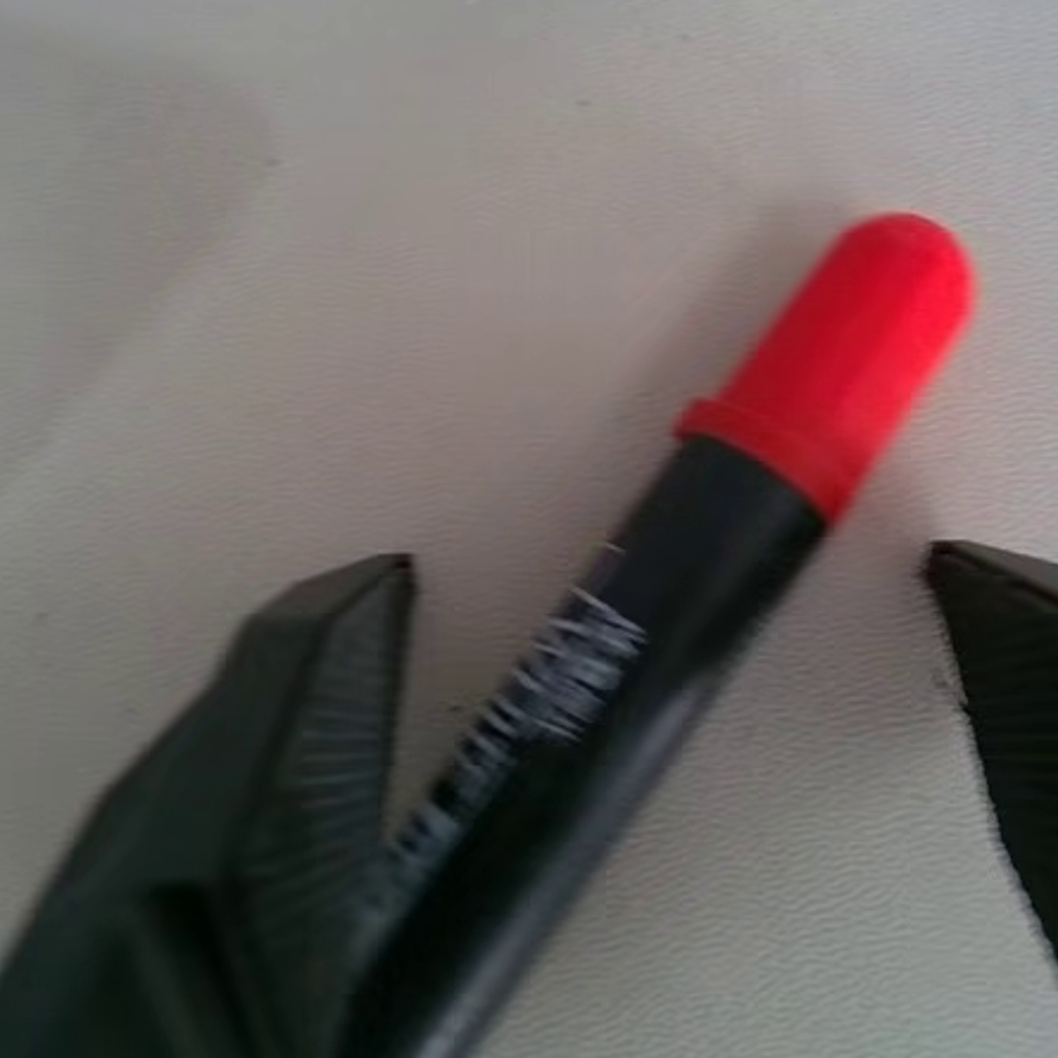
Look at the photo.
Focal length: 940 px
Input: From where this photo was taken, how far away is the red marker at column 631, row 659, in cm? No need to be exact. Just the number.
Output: 9
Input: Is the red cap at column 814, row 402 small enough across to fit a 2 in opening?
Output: Yes.
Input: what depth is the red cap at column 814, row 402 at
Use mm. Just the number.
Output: 94
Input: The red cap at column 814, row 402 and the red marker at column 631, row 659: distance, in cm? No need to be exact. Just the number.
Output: 3
